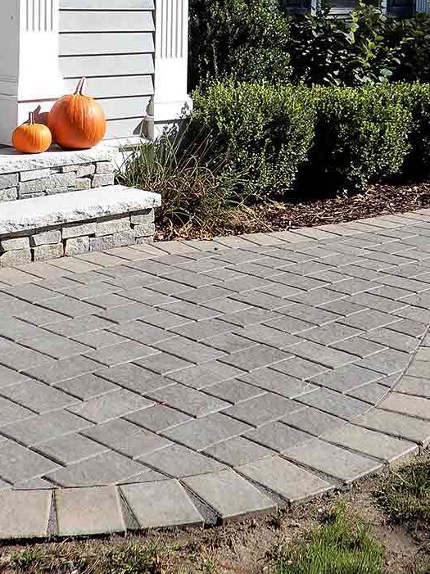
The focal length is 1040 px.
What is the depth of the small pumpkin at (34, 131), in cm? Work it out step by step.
Endpoints: (32, 112), (32, 154)
Actual size ≈ 23.6 cm
Size in pixels = 154 − 112 = 42 px
Distance from the camera = focal length × actual size / size in pixels = 1040 × 23.6 / 42 = 584.4 cm
